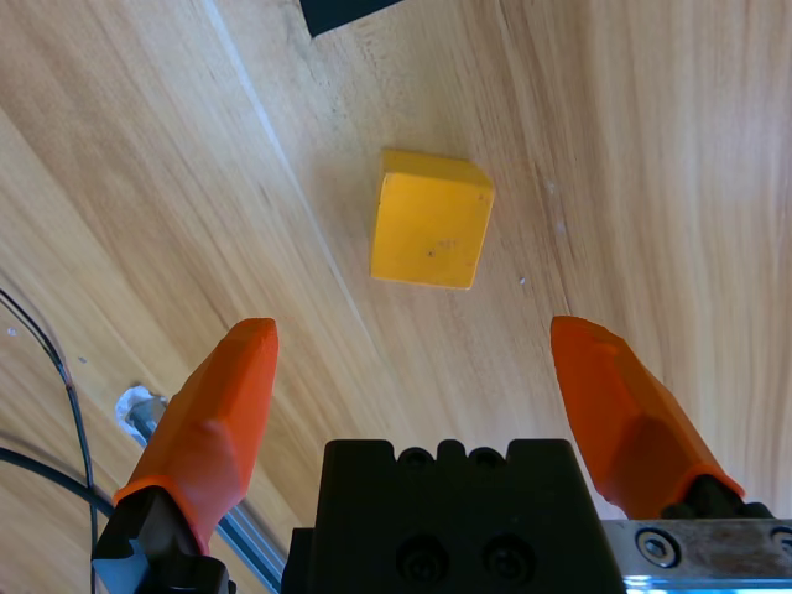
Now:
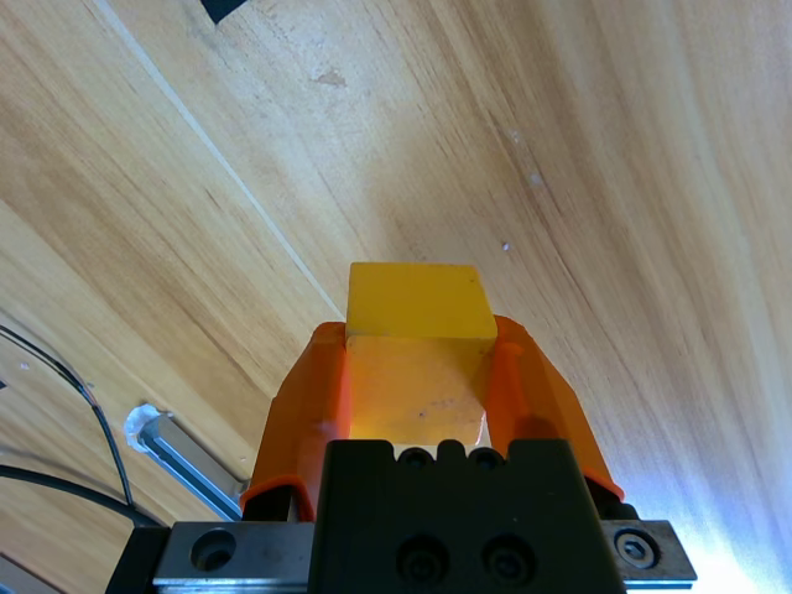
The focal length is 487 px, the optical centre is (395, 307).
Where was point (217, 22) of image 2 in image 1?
[313, 37]
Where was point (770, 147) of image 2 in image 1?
[742, 232]
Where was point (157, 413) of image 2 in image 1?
[149, 396]
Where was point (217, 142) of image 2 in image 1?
[283, 144]
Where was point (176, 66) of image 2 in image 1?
[262, 66]
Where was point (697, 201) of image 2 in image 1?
[682, 266]
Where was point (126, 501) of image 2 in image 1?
[87, 484]
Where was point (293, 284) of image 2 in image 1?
[323, 286]
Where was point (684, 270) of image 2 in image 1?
[661, 321]
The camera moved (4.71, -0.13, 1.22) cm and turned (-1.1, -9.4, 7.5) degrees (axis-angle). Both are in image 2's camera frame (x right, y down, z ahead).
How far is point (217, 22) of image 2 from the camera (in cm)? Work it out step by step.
Match in image 1: (313, 37)
Lens distortion: small
With the camera's turn undone = (313, 37) rotated by (1.1, 9.4, -7.5) degrees = (358, 38)
Parallax in x = 358 - 217 = 141 px
Pixels from centre = 358 - 395 = -37 px
Depth = (focal length · move right - pixels from centre · move ahead) / parallax = (487 · 4.71 - (-37) · 1.22) / 141 = (2293.77 - (-45.14)) / 141 = 2338.91 / 141 = 16.6 cm
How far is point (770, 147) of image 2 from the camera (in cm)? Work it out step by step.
Match in image 1: (742, 232)
Lens distortion: small
With the camera's turn undone = (742, 232) rotated by (1.1, 9.4, -7.5) degrees = (865, 153)
Parallax in x = 865 - 770 = 95 px
Pixels from centre = 865 - 395 = 470 px
Depth = (focal length · move right - pixels from centre · move ahead) / parallax = (487 · 4.71 - 470 · 1.22) / 95 = (2293.77 - 573.4) / 95 = 1720.37 / 95 = 18.1 cm
